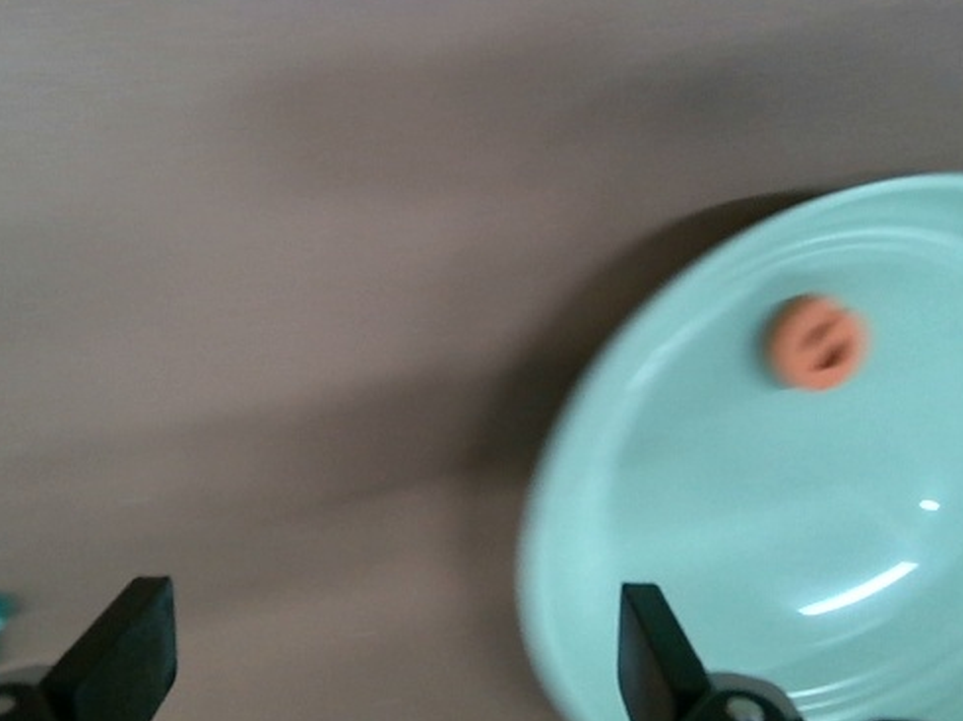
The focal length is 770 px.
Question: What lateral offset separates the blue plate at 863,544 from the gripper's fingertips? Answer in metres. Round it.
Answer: right 0.14

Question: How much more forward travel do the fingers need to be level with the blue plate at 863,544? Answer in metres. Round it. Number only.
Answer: 0.07

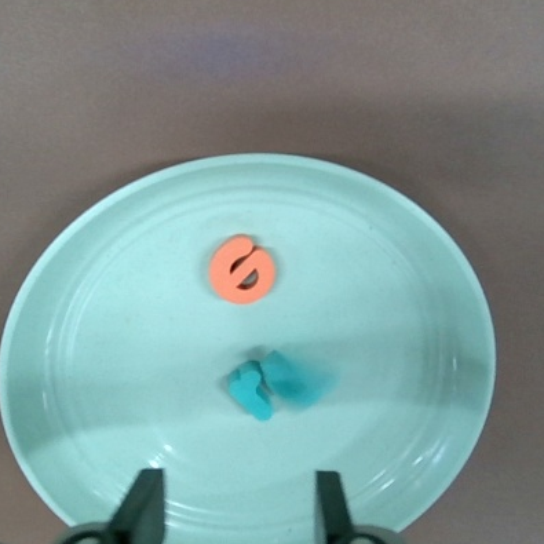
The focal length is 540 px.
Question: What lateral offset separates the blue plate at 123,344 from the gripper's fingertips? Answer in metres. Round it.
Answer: left 0.05

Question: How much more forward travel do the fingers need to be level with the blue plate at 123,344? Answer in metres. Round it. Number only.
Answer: 0.06

